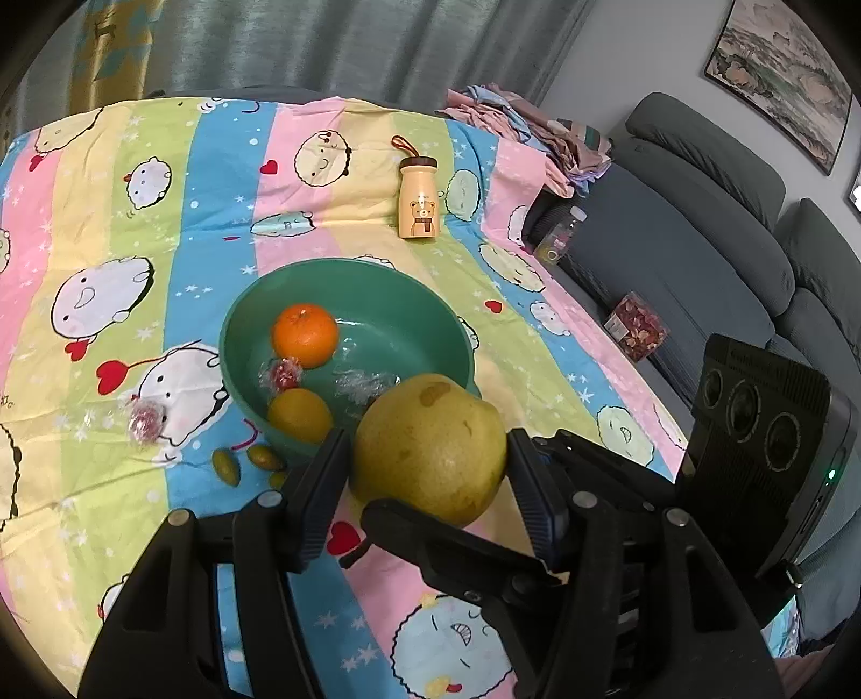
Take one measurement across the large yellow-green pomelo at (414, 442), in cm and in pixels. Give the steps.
Physical size ≈ 5.2 cm
Edges: (356, 428), (505, 464)
Size in pixels = √((505 − 356)² + (464 − 428)²) = 153 px
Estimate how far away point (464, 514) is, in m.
0.097
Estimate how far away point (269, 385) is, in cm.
26.0
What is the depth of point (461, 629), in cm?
18.3
